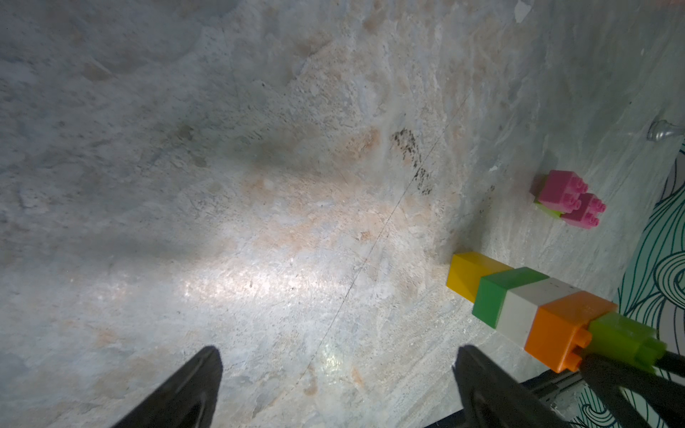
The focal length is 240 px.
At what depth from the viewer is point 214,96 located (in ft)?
0.370

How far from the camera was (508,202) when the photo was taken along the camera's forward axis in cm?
24.7

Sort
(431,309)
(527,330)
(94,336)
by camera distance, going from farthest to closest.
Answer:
(431,309) → (527,330) → (94,336)

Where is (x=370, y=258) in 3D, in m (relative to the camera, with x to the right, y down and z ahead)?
(0.024, 0.028, 0.183)

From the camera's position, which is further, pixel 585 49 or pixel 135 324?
pixel 585 49

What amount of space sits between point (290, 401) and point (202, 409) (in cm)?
12.4

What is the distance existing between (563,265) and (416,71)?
371 millimetres

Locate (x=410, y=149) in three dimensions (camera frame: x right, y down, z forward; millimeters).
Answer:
(52, -47, 174)

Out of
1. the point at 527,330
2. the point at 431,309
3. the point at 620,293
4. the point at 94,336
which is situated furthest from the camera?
the point at 620,293

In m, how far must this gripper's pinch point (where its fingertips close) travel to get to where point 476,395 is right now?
0.049

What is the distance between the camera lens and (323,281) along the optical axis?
0.554 feet

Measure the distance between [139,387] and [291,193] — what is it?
130mm

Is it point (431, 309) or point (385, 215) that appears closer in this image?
point (385, 215)

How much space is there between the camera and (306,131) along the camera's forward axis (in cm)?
13.7

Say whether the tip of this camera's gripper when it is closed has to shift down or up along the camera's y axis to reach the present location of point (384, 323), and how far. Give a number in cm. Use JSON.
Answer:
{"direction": "down", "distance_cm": 3.4}

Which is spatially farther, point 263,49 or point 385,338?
point 385,338

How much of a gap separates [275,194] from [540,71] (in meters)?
0.256

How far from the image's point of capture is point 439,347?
0.260 meters

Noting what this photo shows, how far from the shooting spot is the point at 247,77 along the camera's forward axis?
0.384 ft

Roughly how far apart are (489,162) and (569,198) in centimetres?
9.7

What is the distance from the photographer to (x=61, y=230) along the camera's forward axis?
3.98 inches

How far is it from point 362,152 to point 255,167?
67 millimetres

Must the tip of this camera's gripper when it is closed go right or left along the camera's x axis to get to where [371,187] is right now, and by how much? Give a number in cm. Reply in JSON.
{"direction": "right", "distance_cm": 2.3}

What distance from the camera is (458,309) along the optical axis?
0.844 ft

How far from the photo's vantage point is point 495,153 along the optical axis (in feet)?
0.714

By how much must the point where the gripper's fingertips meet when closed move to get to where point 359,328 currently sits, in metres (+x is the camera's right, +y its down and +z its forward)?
(0.017, 0.033, 0.102)

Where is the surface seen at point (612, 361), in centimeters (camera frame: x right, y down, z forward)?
(15.8, 7.7, 13.8)
